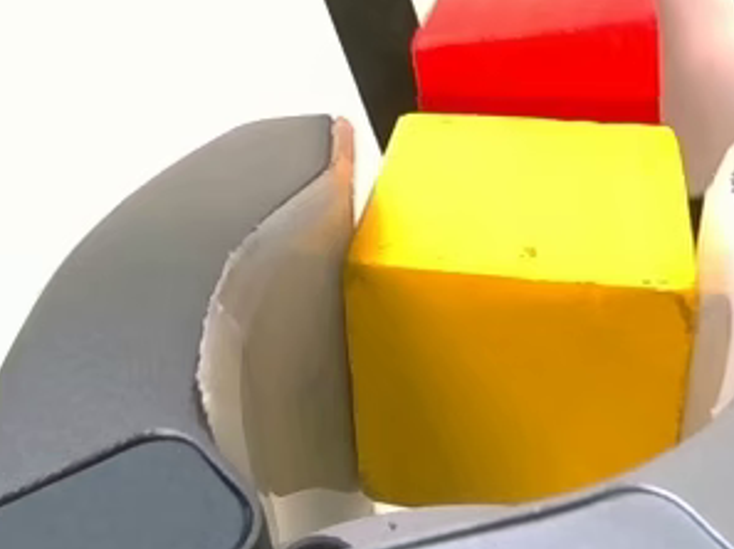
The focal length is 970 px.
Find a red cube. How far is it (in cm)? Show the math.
Location: (559, 43)
Edges: (413, 40), (658, 40)
Size in pixels = 658 - 413 = 245 px
Actual size ≈ 3.9 cm
Distance = focal length · actual size / size in pixels = 970 · 3.9 / 245 = 15.4 cm
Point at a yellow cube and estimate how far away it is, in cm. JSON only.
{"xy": [520, 258], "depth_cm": 10.8}
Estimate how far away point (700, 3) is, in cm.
18.8
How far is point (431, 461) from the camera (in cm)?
11.8
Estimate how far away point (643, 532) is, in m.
0.060
